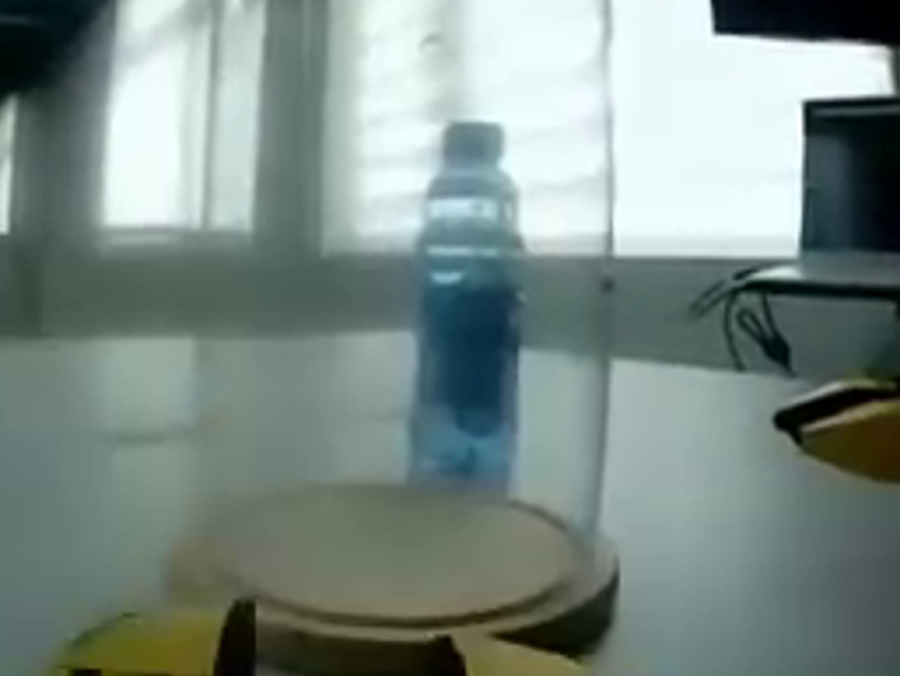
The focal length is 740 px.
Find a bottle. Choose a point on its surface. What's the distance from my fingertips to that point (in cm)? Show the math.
Where the fingertips would meet: pixel (344, 577), depth: about 12.4 cm
Bottle: pixel (467, 246), depth: about 24.7 cm
Ahead = object depth - fingertip depth = 24.7 - 12.4 = 12.3 cm
Right of the fingertips: about 3.9 cm
Down from the fingertips: about -6.5 cm
Total distance = sqrt(ahead^2 + right^2 + down^2) = sqrt(12.3^2 + 3.9^2 + (-6.5)^2) = 14.4 cm
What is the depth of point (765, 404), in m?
0.670
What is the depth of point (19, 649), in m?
0.196
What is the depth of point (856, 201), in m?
0.881
